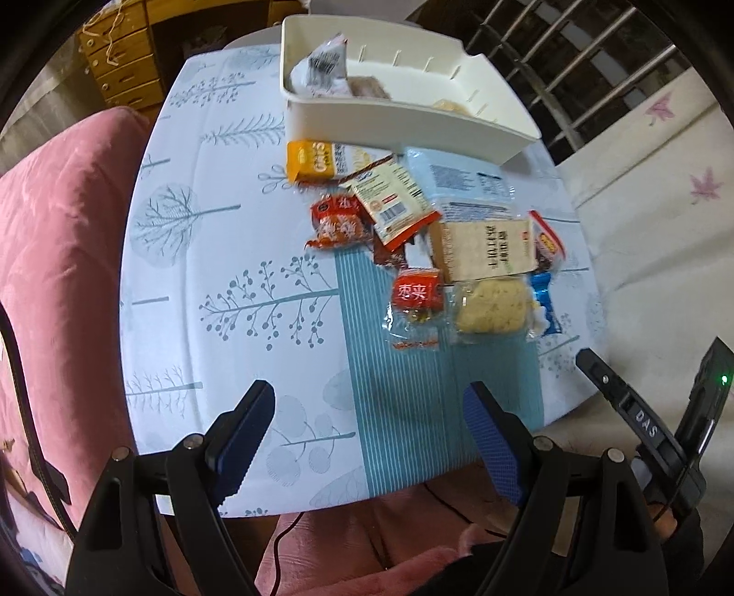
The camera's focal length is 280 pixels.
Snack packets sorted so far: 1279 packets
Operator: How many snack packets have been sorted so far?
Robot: So far, 1279 packets have been sorted.
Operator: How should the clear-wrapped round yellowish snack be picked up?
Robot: Gently, so it doesn't get crushed.
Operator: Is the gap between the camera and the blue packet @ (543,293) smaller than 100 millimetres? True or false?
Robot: False
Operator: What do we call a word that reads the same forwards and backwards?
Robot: A word that reads the same both ways is called a palindrome.
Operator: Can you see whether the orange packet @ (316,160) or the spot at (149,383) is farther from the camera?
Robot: orange packet @ (316,160)
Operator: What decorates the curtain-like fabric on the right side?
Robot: Pink leaf or star-like shapes.
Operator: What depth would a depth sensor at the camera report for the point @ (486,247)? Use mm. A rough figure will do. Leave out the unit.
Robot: 273
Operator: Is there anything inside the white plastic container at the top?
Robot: Yes, a few packets.
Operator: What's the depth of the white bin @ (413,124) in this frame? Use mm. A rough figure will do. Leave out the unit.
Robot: 248
